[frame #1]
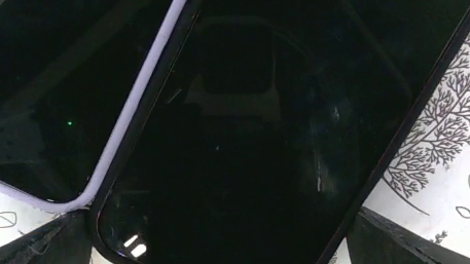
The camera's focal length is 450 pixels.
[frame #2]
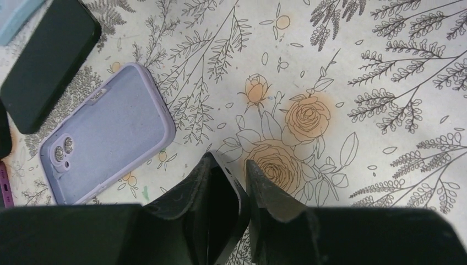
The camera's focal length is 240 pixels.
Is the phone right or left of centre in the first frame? Right
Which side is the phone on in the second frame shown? Left
